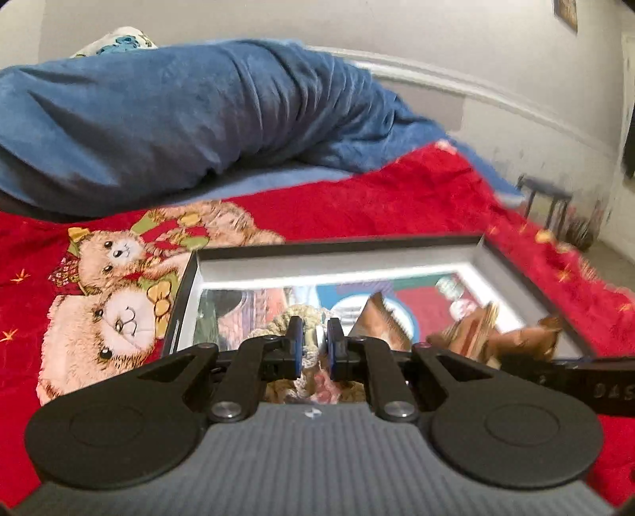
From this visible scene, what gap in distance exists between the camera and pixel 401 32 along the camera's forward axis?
88.6 centimetres

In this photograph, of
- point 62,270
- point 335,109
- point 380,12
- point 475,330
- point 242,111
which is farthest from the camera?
point 380,12

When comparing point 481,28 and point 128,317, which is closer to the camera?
point 128,317

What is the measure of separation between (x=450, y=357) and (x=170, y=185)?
1.674 feet

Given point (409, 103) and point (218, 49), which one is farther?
point (409, 103)

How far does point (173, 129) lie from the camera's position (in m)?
0.399

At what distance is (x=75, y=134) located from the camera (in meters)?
0.316

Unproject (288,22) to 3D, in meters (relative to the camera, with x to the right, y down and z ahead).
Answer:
(-0.091, -0.815, 0.814)

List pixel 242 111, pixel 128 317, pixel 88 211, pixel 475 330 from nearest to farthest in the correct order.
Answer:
pixel 475 330, pixel 128 317, pixel 88 211, pixel 242 111

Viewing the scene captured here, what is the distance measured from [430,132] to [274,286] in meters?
0.619

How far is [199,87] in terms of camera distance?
1.299 feet

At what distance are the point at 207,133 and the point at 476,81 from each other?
1222 mm

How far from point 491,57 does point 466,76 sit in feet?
0.681

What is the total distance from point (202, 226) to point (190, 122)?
0.183 meters

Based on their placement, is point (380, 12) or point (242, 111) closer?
point (242, 111)

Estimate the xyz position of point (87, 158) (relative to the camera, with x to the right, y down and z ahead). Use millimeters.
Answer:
(-352, -146, 343)

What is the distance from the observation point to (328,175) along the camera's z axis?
634 millimetres

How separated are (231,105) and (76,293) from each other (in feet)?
1.241

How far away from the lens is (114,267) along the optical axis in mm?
285

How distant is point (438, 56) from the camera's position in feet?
3.122

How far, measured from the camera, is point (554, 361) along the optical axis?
0.398 feet

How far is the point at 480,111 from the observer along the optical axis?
1093 millimetres

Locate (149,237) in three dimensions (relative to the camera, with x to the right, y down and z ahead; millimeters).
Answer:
(-218, -20, 349)
